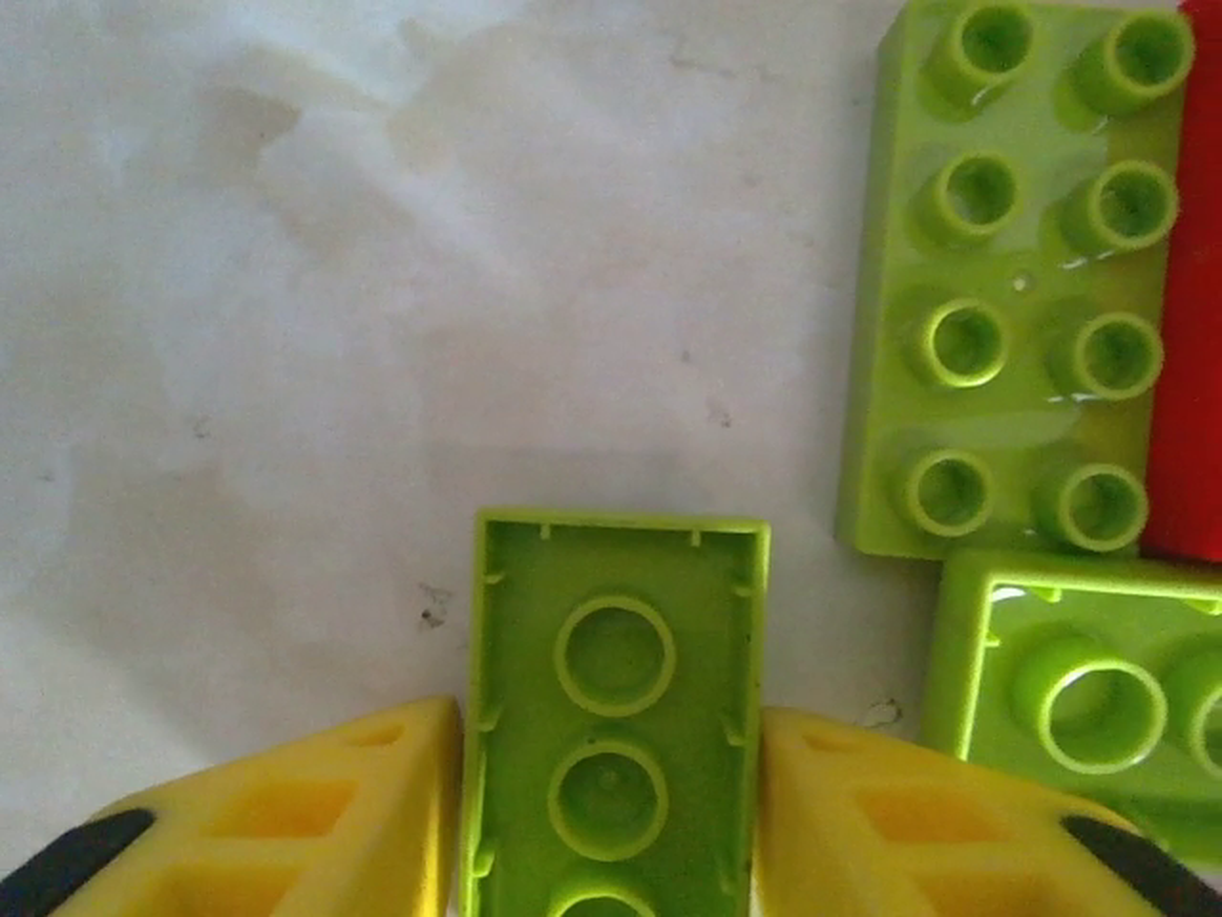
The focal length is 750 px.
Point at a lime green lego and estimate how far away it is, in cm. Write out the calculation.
Location: (613, 717)
Edges: (469, 710), (757, 726)
Apparent size = sqrt((757 - 469)^2 + (726 - 710)^2) = 288 px
Physical size ≈ 3.1 cm
Depth = focal length * physical size / apparent size = 750 * 3.1 / 288 = 8.1 cm
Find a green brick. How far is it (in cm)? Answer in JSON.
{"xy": [1075, 669], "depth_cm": 7.7}
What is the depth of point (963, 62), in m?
0.078
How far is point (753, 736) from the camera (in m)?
0.080
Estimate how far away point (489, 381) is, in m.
0.095
